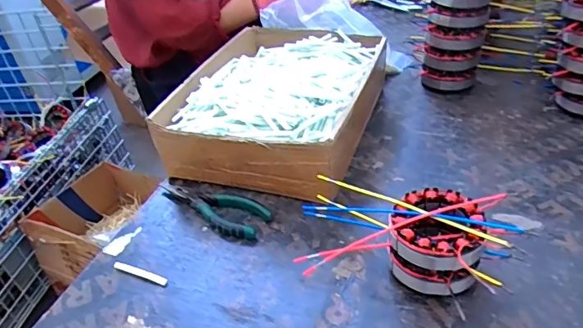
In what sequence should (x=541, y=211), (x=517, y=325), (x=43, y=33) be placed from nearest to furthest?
(x=517, y=325), (x=541, y=211), (x=43, y=33)

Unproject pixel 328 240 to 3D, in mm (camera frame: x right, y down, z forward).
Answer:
(40, 83, 501)

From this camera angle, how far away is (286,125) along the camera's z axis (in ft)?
1.76

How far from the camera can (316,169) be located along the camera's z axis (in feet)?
1.70

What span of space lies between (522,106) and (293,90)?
0.35 m

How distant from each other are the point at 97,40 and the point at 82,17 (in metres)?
0.07

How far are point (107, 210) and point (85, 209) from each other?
5.2 cm

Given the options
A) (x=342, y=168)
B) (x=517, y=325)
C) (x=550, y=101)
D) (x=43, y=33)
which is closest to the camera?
(x=517, y=325)

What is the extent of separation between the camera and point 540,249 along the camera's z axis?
1.525 ft

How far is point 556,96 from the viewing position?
66.4 centimetres

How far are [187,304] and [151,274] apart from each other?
55 millimetres

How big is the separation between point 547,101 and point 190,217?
54.3 centimetres

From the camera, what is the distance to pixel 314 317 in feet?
1.40

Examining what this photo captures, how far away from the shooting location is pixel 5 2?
1648 mm

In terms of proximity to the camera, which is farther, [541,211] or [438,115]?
[438,115]

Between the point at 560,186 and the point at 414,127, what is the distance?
20.2 centimetres

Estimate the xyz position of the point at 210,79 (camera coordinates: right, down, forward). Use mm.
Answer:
(-113, -117, 646)

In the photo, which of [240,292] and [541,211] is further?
[541,211]

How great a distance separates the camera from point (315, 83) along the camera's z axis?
0.62 metres

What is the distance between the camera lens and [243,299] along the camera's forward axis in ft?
1.48

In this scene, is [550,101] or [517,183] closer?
[517,183]

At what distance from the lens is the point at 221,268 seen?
0.48 m

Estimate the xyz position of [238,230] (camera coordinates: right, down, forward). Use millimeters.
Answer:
(-59, 73, 511)
